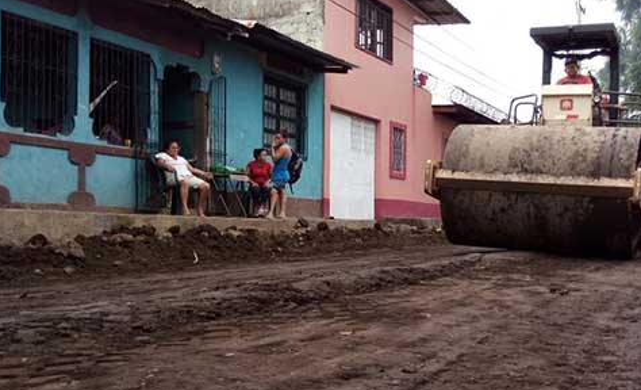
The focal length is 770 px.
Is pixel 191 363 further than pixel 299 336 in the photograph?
No

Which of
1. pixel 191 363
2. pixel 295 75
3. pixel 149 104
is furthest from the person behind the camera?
pixel 295 75

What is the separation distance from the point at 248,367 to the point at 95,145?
798cm

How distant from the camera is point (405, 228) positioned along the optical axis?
15.2 m

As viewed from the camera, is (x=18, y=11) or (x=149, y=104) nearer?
(x=18, y=11)

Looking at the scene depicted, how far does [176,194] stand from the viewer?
1164cm

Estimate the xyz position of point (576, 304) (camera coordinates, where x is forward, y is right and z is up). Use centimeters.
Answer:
(491, 166, -70)

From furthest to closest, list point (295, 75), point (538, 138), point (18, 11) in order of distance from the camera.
point (295, 75), point (18, 11), point (538, 138)

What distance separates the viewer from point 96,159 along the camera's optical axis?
1051cm

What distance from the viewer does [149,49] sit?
11.7 meters

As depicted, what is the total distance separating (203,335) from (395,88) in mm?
15820

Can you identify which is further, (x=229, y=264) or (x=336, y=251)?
(x=336, y=251)

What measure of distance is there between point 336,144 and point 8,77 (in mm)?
8211

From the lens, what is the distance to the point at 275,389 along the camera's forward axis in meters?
2.78

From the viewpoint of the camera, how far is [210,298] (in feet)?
15.9

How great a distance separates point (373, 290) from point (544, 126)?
3.53 m

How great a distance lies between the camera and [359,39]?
17316 mm

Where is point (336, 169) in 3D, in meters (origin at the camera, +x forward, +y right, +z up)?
(16.69, 0.34, 0.54)

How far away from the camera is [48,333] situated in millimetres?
3793

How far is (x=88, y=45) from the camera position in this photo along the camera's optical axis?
414 inches

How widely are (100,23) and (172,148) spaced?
194cm

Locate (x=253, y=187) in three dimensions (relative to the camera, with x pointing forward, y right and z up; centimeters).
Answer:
(1238, -107, 12)

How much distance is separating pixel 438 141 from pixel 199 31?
10.7 meters
